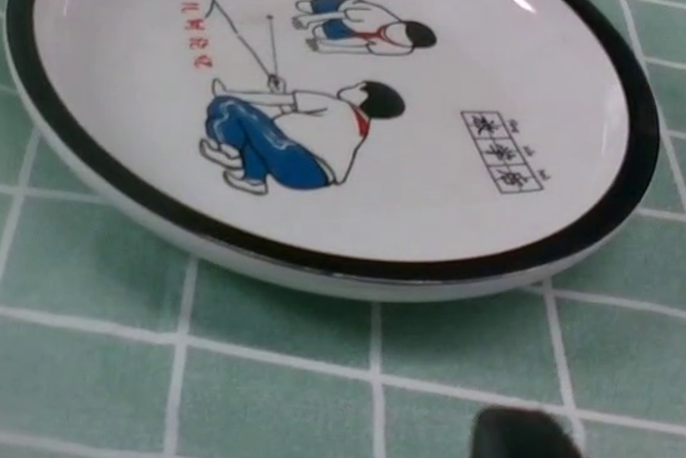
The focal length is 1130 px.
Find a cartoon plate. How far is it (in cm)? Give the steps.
Position in the image: (125, 46)
Opposite edges: (6, 7), (654, 169)
Size in the image = √((654 − 6)² + (169 − 7)²) = 668 px
Real size ≈ 18.8 cm
Depth = focal length × real size / size in the image = 1130 × 18.8 / 668 = 31.8 cm
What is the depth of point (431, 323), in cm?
28.8
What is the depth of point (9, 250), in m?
0.283
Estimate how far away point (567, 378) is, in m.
0.283
